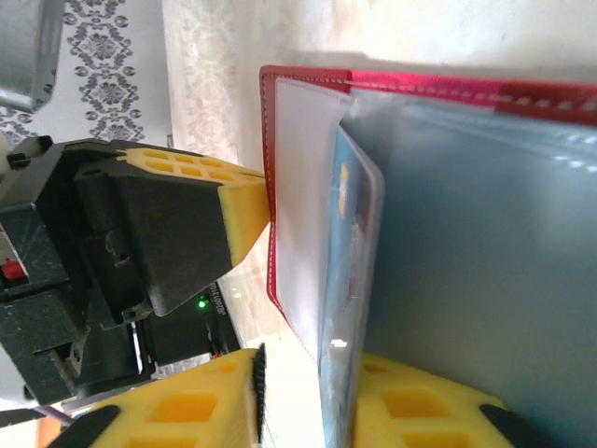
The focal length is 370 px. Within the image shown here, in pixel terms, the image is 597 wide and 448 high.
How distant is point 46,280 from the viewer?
0.100 m

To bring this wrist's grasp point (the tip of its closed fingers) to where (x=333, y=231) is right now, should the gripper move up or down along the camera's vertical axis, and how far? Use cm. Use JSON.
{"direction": "up", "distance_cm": 3.4}

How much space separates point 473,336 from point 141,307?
0.111 metres

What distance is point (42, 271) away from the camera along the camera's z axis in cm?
9.8

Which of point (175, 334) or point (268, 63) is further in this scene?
point (175, 334)

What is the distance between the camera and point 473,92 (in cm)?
6.4

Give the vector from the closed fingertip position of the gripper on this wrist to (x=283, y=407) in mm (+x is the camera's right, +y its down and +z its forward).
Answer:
(-10, 73, 126)

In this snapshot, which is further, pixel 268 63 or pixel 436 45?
pixel 268 63

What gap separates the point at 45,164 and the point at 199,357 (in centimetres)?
26.8

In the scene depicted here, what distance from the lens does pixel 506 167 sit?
0.061 metres

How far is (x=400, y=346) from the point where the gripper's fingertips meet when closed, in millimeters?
26

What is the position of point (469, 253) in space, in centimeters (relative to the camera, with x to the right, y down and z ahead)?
(3.3, 0.5, 7.1)

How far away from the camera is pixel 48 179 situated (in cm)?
10.4

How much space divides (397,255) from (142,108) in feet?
1.716

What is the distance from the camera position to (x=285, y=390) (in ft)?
0.681

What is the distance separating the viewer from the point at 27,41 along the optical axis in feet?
0.324

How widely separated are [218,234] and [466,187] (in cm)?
9.0

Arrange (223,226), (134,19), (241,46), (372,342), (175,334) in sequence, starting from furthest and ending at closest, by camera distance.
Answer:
(134,19), (175,334), (241,46), (223,226), (372,342)

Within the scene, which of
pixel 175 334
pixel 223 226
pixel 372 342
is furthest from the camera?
pixel 175 334

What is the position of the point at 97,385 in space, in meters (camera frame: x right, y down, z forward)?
(-0.162, 0.127, 0.292)

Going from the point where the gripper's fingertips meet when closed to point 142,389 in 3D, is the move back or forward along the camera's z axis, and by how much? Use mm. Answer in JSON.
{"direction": "back", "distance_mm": 24}

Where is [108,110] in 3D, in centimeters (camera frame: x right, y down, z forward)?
(-26.3, -16.2, 50.3)

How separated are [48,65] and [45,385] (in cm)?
10.2

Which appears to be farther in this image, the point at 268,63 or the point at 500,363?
the point at 268,63

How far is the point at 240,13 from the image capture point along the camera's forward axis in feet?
0.568

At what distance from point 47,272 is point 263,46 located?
117 mm

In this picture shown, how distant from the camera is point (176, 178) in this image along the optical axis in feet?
0.405
